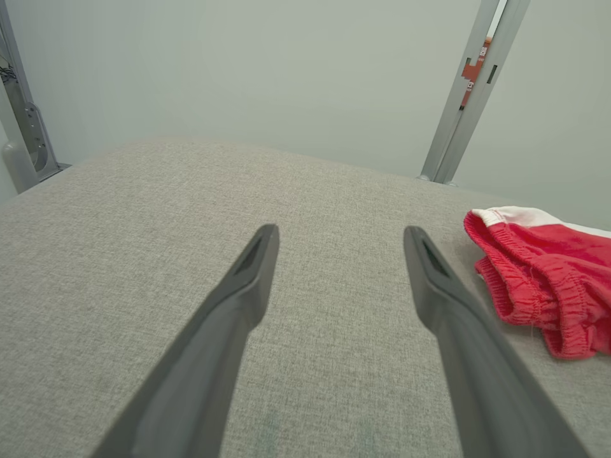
At what distance from the camera does the surface at 132,370 appear (millimetres)?
=> 174
How far is the gathered elastic waistband located at 531,287 from where the picture was taken (millimetres)?
=> 197
How far do you reckon the gathered elastic waistband located at 531,287 is from the surface at 398,288 (millimetres)?
=> 89
